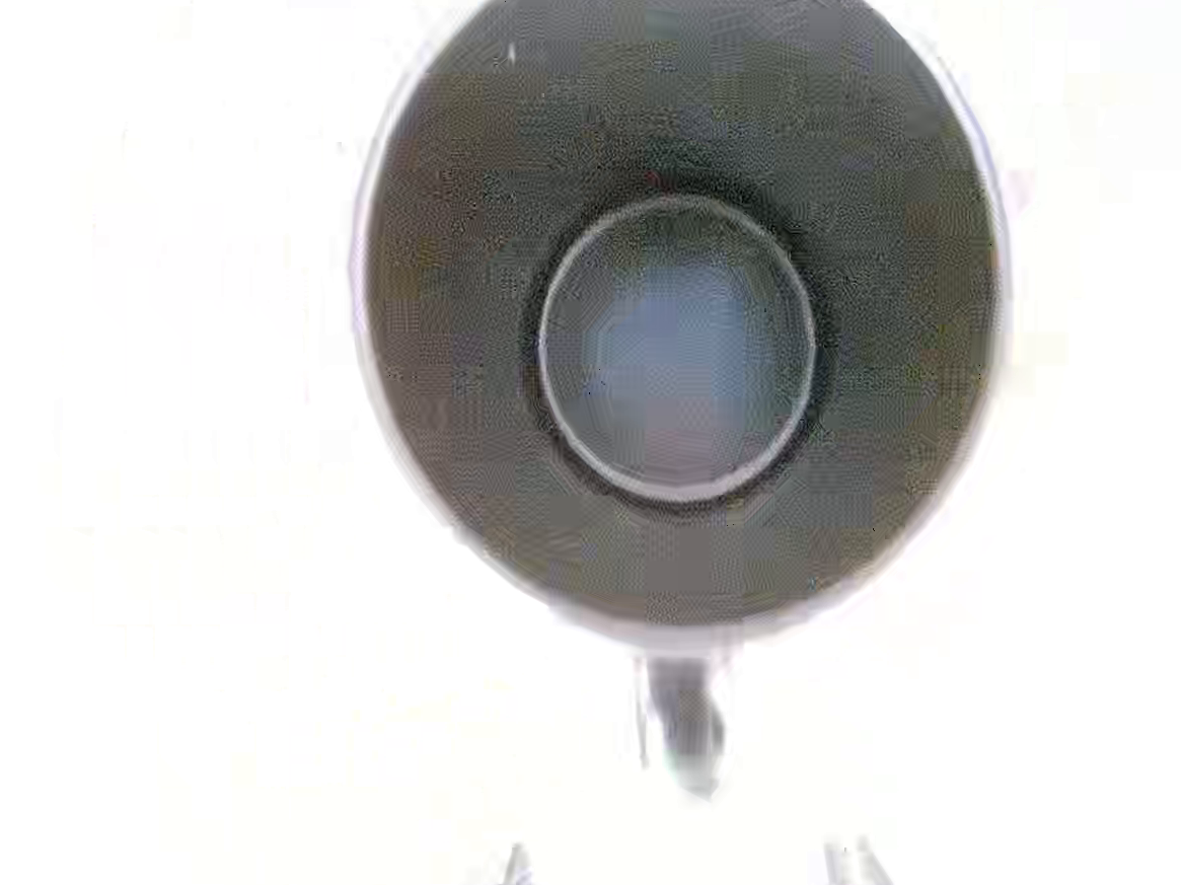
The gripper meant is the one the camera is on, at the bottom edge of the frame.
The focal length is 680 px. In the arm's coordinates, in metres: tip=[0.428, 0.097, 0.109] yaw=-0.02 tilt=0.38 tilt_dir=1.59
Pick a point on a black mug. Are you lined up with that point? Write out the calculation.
Black mug: pixel (679, 280)
Going straight down, the gripper lands at: (676, 642)
Offset right in the image ≈ 0.001 m
Offset up in the image ≈ 0.092 m
Image right, in the arm's axes = (cos(yaw), sin(yaw)) = (cos(-0.02), sin(-0.02)) = (1.000, -0.020)
Image up, in the arm's axes = (-sin(yaw), cos(yaw)) = (0.020, 1.000)
Move = offset right * image right + offset up * image up = 0.001 * (1.000, -0.020) + 0.092 * (0.020, 1.000) = (0.003, 0.092) m
New position = tip + move = (0.428, 0.097) + (0.003, 0.092) = (0.431, 0.189) m
Length of the move = sqrt(0.003^2 + 0.092^2) = 0.092 m
Lined up (within 0.02 m)? 0.092 >= 0.02, so no
